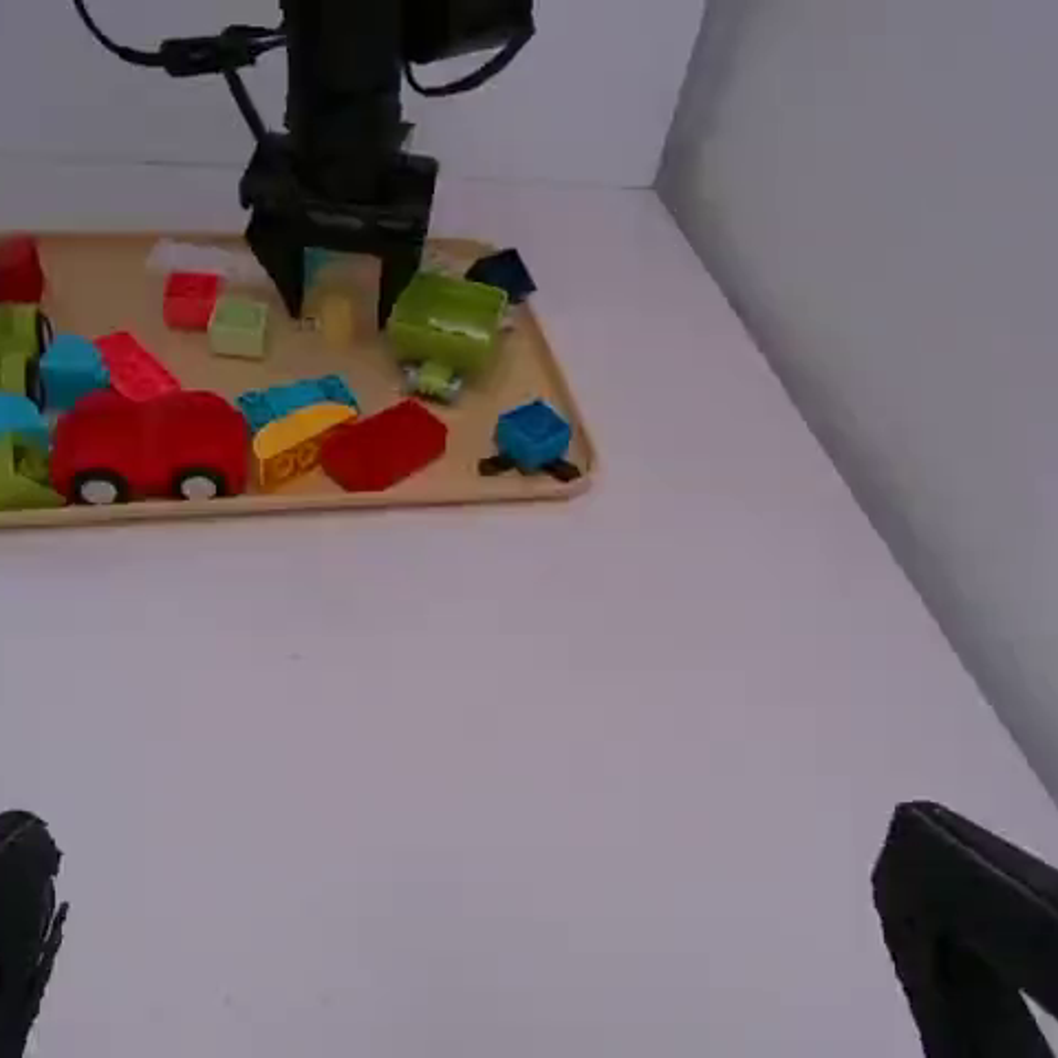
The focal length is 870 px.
Input: The green block located at 239,320: how wide? Use a full sentence.
Output: The green block located at 239,320 has a width of 1.3 inches.
Input: How long is the red car located at 122,450 from one end to the other? Use a full sentence.
Output: The longest measurement of the red car located at 122,450 is around 3.7 inches.
Input: For the green block located at 239,320 and the red car located at 122,450, which is farther from the camera? Use a full sentence.
Output: Out of the green block located at 239,320 and the red car located at 122,450, the one further from the camera is the green block.
